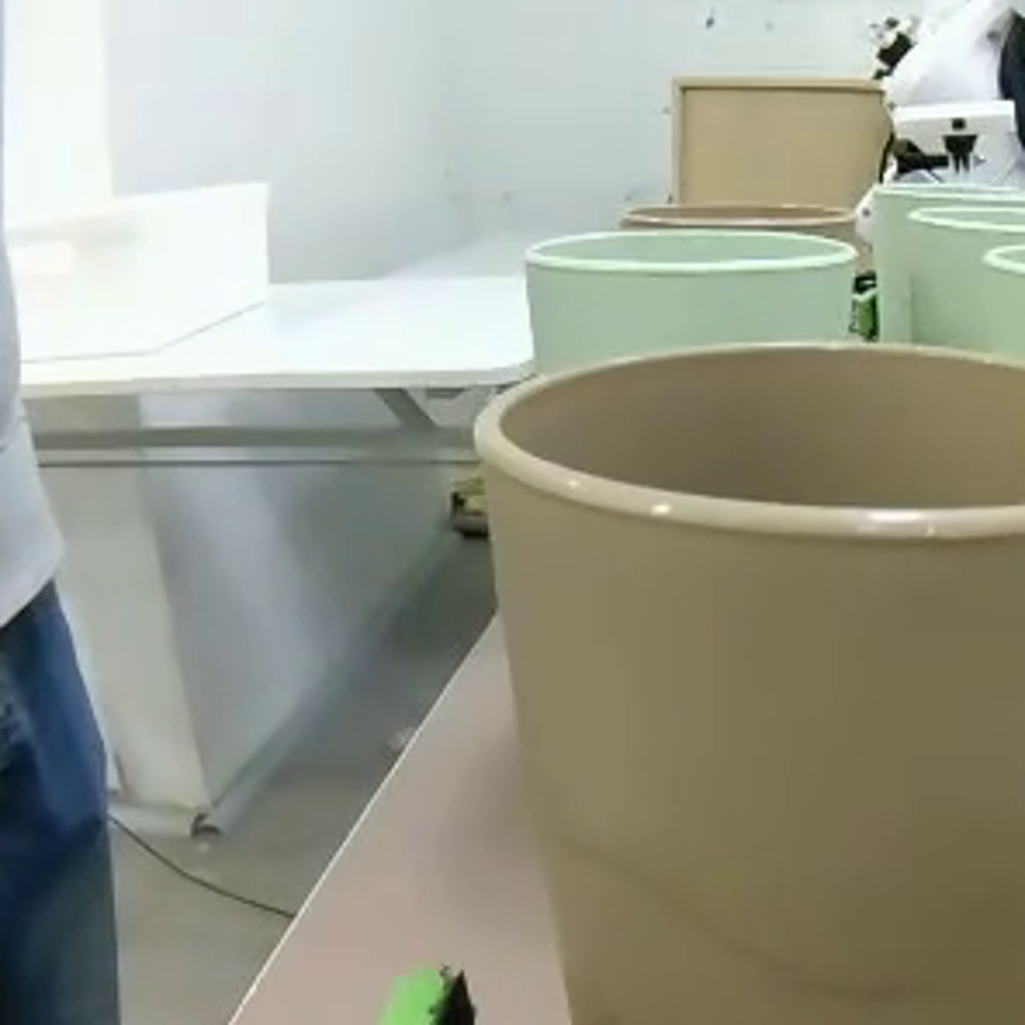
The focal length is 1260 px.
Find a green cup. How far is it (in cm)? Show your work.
Location: (611, 292)
Edge pixels: (532, 307), (852, 272)
Span in the image = sqrt((852 - 532)^2 + (307 - 272)^2) = 322 px
Physical span: about 8.1 cm
Depth = focal length * physical span / span in the image = 1260 * 8.1 / 322 = 31.7 cm
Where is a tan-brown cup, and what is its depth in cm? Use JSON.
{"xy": [843, 604], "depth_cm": 11.0}
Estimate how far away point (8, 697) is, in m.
0.540
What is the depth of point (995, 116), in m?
0.733
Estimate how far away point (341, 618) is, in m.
2.617
